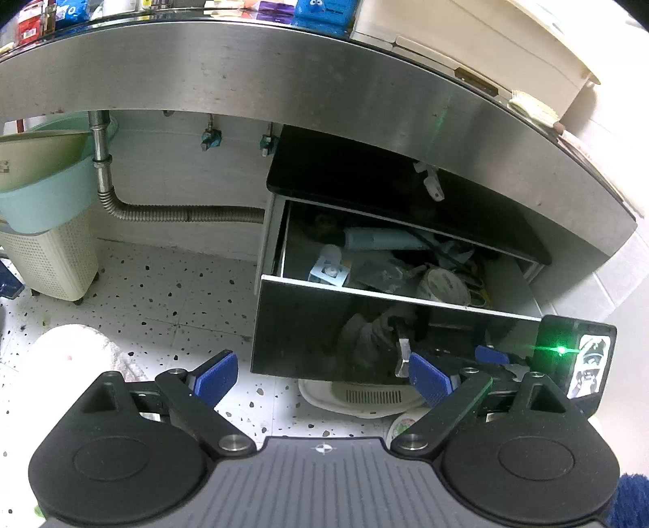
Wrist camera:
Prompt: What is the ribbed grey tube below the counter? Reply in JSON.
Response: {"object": "drain hose"}

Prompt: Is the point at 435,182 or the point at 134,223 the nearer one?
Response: the point at 435,182

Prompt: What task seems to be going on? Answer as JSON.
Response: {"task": "opening or closing a drawer"}

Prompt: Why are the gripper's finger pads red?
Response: They're blue, not red.

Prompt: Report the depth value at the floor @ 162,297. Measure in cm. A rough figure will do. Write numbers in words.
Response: eighty-three centimetres

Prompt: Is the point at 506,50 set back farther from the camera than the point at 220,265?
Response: nope

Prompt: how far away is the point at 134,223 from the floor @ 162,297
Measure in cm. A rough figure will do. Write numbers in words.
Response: twenty-eight centimetres

